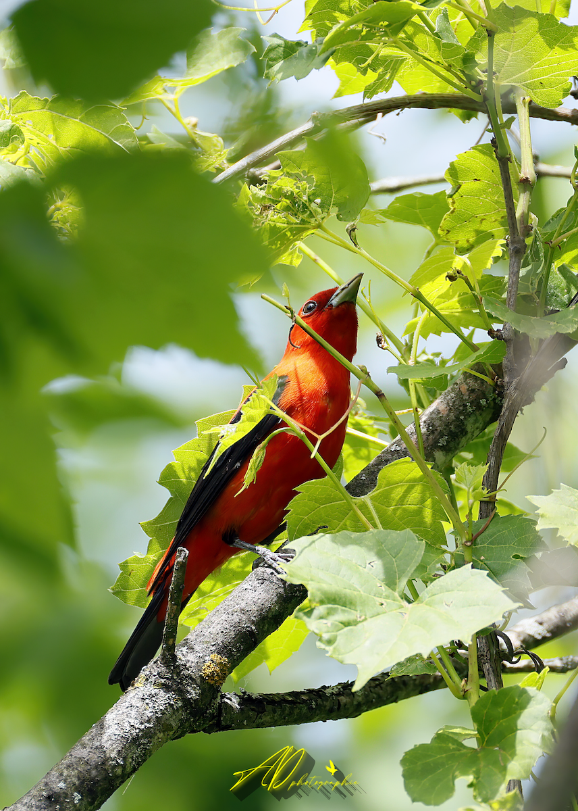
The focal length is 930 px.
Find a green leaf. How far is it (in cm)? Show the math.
Pixel: (378, 601)
Edges: (287, 578), (500, 617)
Apparent size = √((500 - 287)² + (617 - 578)²) = 217 px
Real size ≈ 7.3 cm
Distance = focal length · real size / apparent size = 930 · 7.3 / 217 = 31.3 cm
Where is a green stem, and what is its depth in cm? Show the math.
Pixel: (387, 409)
Edges: (263, 292), (465, 538)
Apparent size = √((465 - 263)² + (538 - 292)²) = 318 px
Real size ≈ 13.1 cm
Distance = focal length · real size / apparent size = 930 · 13.1 / 318 = 38.3 cm
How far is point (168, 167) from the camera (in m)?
0.207
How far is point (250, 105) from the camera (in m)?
0.229
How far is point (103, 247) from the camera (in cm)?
20.9
